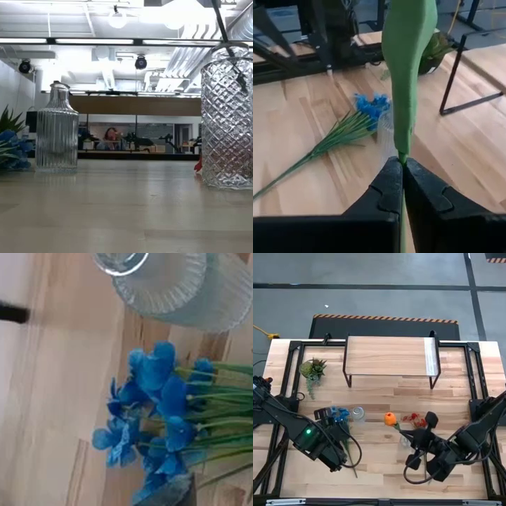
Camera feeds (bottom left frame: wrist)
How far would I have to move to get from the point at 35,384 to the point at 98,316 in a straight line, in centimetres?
Around 8.1 centimetres

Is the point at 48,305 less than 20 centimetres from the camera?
No

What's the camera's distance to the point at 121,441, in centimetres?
Around 30.5 centimetres

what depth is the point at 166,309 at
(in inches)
Around 9.0 inches

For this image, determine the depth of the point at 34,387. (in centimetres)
Around 39.1 centimetres

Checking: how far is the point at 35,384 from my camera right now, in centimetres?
Around 39.0 centimetres

